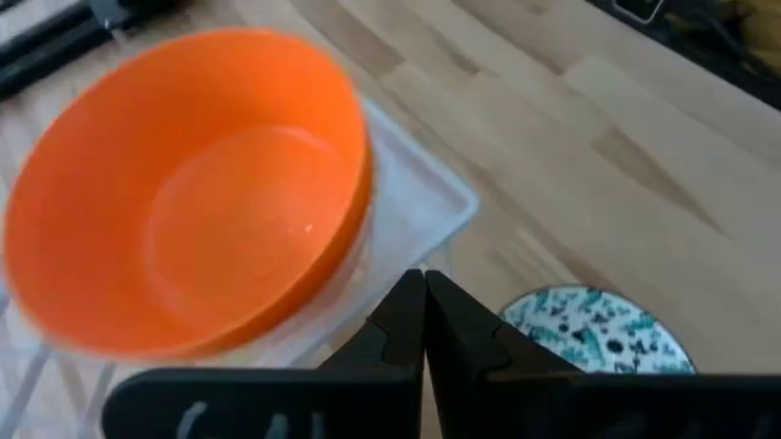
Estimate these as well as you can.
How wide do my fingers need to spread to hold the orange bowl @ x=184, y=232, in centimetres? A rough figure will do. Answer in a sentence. To grasp the orange bowl @ x=184, y=232, the gripper must open about 12 cm.
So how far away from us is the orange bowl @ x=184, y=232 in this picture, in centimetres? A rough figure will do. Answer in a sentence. The orange bowl @ x=184, y=232 has a depth from the camera of 16 cm.
